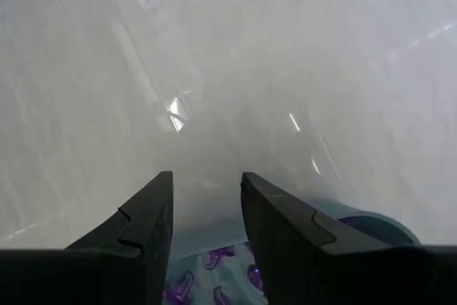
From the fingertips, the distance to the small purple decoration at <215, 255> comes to 11 centimetres.
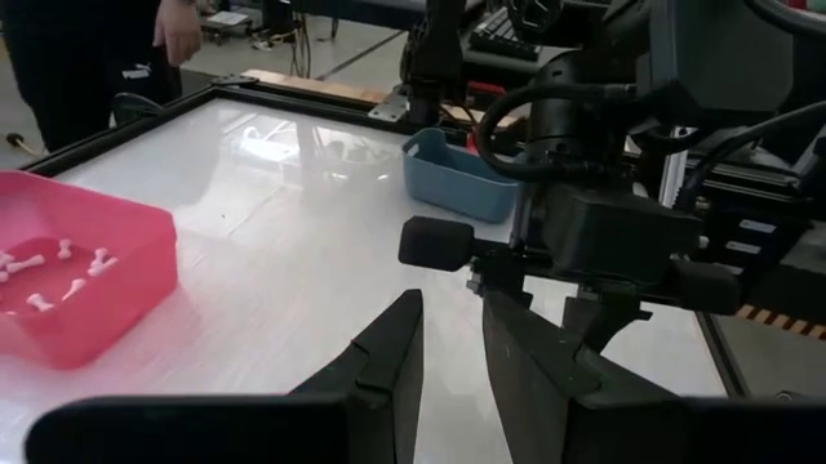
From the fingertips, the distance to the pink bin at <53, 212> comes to 44 centimetres.
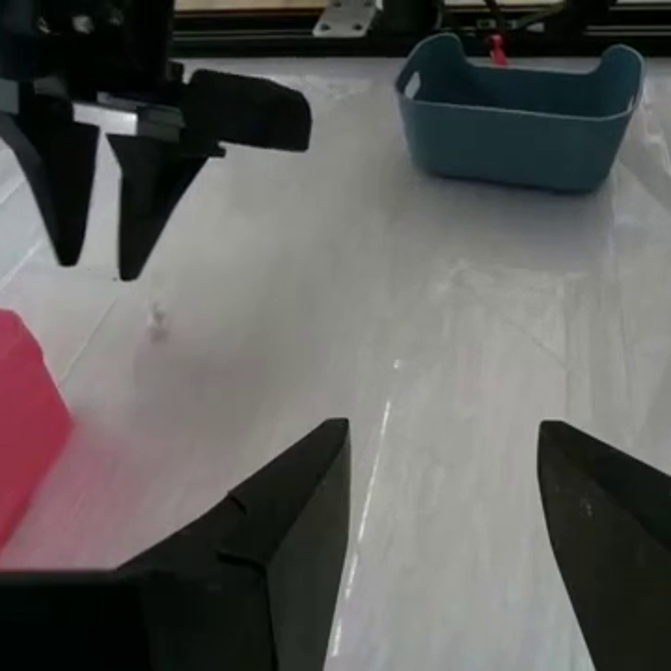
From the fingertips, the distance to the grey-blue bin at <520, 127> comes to 30 centimetres.
